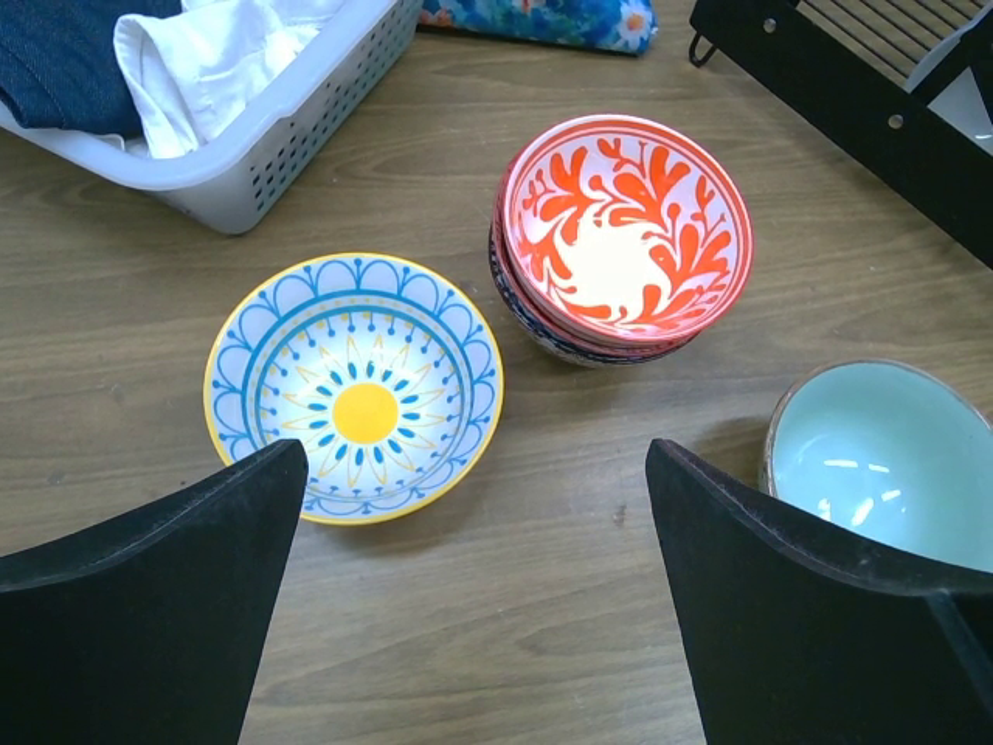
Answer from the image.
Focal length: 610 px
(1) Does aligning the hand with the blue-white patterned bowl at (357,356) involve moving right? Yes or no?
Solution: no
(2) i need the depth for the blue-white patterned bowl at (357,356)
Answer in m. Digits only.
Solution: 0.302
